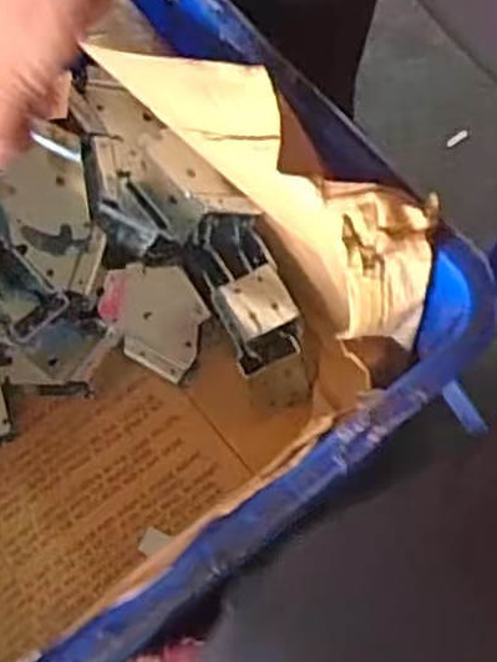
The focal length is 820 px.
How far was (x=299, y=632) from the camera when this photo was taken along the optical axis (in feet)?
0.855

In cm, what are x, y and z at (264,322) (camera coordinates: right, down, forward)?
(1.3, -0.6, 64.4)

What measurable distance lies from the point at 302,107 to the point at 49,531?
385mm

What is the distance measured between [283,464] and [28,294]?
296 mm

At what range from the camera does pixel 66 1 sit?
12.57 inches

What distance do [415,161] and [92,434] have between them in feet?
1.321

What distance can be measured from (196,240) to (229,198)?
4.3 centimetres

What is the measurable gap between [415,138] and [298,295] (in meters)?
0.234

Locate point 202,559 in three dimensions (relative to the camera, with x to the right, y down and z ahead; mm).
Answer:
(-24, 118, 413)

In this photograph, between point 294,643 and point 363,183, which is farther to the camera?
point 363,183

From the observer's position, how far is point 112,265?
0.690 metres

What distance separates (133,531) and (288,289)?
235 millimetres

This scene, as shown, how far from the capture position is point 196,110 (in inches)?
20.75

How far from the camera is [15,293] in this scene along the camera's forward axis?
676 millimetres

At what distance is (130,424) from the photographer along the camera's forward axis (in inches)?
26.94

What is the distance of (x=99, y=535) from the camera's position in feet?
2.126

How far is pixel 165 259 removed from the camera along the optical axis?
67.8 centimetres

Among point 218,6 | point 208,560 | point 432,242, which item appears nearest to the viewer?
point 208,560

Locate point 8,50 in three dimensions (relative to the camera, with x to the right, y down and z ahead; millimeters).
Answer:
(-96, -111, 329)

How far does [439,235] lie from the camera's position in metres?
0.472

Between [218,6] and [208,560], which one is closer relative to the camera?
[208,560]

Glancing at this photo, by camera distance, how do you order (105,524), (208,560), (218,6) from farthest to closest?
(105,524) → (218,6) → (208,560)
